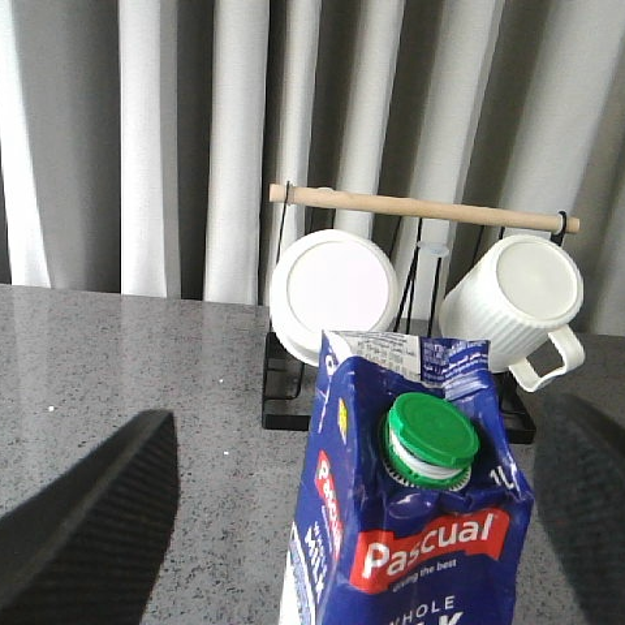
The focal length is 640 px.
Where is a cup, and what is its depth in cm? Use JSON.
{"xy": [517, 300], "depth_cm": 44.9}
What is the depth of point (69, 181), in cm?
63.6
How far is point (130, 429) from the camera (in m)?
0.10
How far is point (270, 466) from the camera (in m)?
0.46
